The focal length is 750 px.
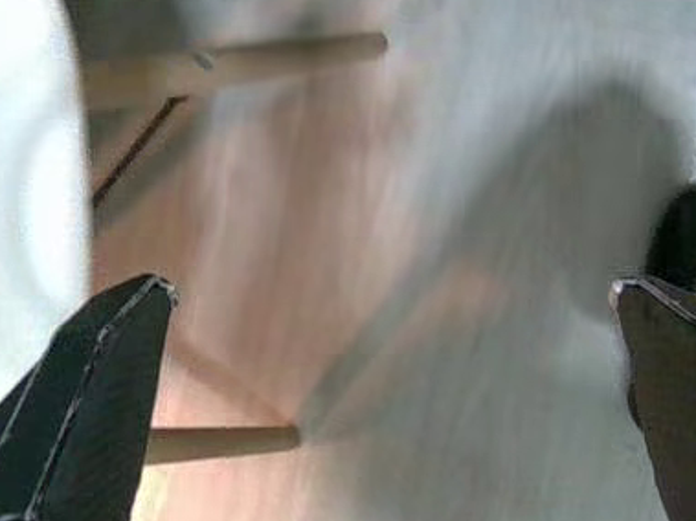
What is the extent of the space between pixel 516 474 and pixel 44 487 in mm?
573

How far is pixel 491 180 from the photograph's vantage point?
58.0 cm

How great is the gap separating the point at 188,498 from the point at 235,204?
27.4 centimetres

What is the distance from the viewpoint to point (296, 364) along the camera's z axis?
65.2 cm

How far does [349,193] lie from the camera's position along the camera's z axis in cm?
61.7

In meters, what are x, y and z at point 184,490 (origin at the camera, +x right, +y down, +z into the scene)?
(-0.149, 0.210, 0.700)

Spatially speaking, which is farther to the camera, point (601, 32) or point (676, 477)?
point (601, 32)

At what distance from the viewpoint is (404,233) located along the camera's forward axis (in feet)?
1.981

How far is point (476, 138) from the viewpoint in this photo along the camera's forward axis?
0.581 m

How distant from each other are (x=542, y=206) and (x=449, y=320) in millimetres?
116

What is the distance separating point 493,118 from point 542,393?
8.52 inches

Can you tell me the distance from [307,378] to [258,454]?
0.076 m

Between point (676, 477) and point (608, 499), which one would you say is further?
point (608, 499)

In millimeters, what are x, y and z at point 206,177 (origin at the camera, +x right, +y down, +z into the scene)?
(-125, -75, 662)

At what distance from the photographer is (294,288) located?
25.41 inches

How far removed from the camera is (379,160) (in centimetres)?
60.5

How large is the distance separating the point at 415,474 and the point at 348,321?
136 millimetres

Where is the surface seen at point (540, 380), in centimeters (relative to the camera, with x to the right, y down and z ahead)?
(14.9, 9.2, 58.3)

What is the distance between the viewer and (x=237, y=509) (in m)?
0.684

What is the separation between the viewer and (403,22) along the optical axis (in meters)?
0.589

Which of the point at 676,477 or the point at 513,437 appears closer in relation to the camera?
the point at 676,477
